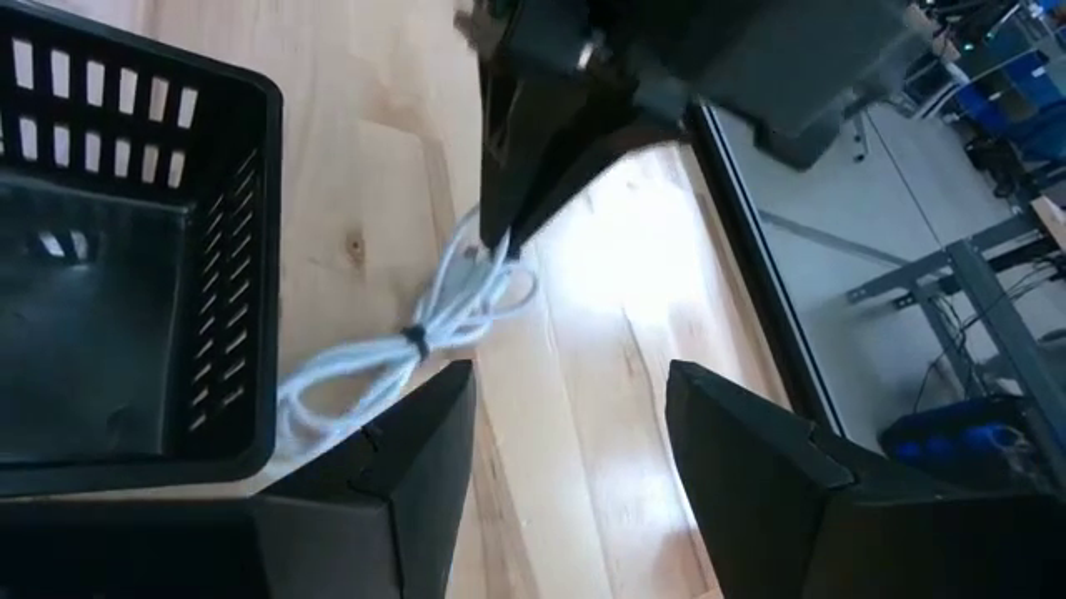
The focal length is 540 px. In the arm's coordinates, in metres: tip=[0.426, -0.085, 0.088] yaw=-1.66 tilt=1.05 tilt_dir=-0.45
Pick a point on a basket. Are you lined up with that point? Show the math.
Basket: pixel (142, 123)
Where the gripper would land if lowered straight down: (402, 491)
Error right in the image ≈ -0.103 m
Error up in the image ≈ 0.078 m
Image right, in the arm's axes = (cos(yaw), sin(yaw)) = (cos(-1.66), sin(-1.66)) = (-0.089, -0.996)
Image up, in the arm's axes = (-sin(yaw), cos(yaw)) = (0.996, -0.089)
Move = error right × image right + error up × image up = -0.103 × (-0.089, -0.996) + 0.078 × (0.996, -0.089) = (0.087, 0.096) m
Goal = tip + move = (0.426, -0.085) + (0.087, 0.096) = (0.513, 0.011) m
Distance to move = √(0.087² + 0.096²) = 0.130 m
Lined up (within 0.02 m)? 0.130 ≥ 0.02, so no
